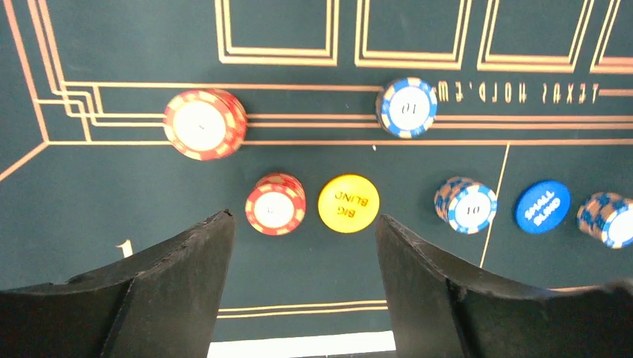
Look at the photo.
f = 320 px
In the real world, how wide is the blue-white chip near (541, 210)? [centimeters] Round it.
5 cm.
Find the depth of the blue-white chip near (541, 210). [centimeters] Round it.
28 cm.
